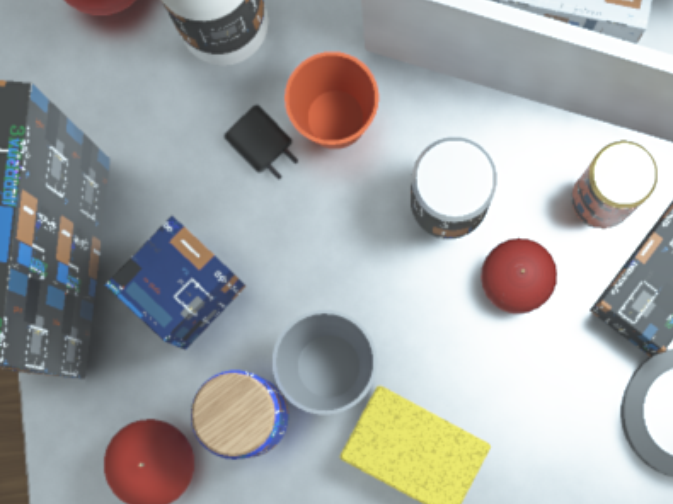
Give the depth of the cup near column 331, row 99 relative to the camera. 1.39 m
Which is at a greater distance from the camera, the spot at column 391, row 286 or the spot at column 16, row 462? The spot at column 16, row 462
Work out how far the spot at column 503, row 29 is from the camera's viewpoint. 1.19 m
what's the real distance the cup near column 331, row 99 to the spot at column 501, row 87 0.14 m
At what distance from the camera does the spot at column 440, row 416 appear? 1.36 m
How far away from the viewer does the spot at column 235, row 229 sit? 1.39 m
